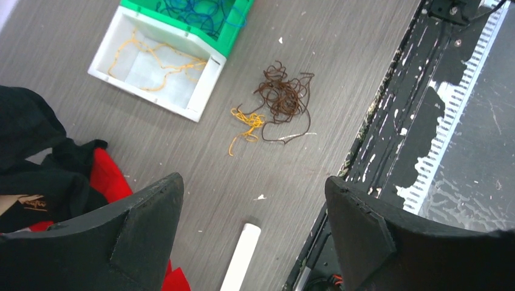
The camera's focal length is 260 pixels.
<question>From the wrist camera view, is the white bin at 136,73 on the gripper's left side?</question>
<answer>Yes.</answer>
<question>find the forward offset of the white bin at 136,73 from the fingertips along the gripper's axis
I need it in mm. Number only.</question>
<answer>333</answer>
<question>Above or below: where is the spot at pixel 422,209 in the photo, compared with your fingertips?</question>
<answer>Below.</answer>
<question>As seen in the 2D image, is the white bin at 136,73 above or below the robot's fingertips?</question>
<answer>Above.</answer>
